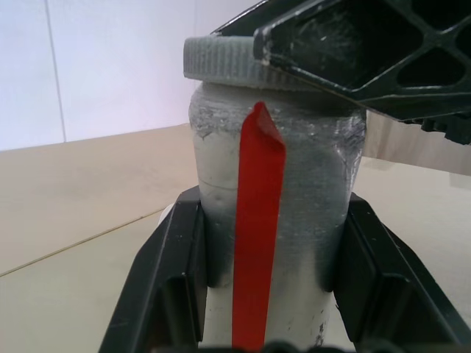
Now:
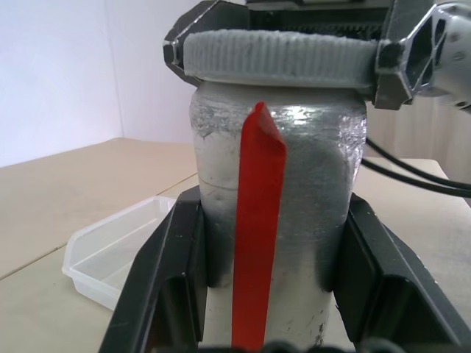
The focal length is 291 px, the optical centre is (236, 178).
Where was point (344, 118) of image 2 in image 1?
moved
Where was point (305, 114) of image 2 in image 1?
moved
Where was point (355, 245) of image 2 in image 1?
on the gripper
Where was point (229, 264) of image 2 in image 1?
on the gripper
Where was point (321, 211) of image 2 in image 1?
on the gripper
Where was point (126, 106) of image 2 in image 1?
hidden
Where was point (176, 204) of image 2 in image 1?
on the gripper
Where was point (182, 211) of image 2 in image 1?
on the gripper
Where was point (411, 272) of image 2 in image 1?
on the gripper
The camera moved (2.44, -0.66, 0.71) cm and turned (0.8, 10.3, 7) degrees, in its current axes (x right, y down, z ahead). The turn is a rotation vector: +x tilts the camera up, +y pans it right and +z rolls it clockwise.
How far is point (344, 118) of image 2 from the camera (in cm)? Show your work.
In image 1: it moved, so can't triangulate
Estimated depth: about 6.1 cm
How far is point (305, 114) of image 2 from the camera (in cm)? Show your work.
In image 1: it moved, so can't triangulate
Estimated depth: about 6.0 cm
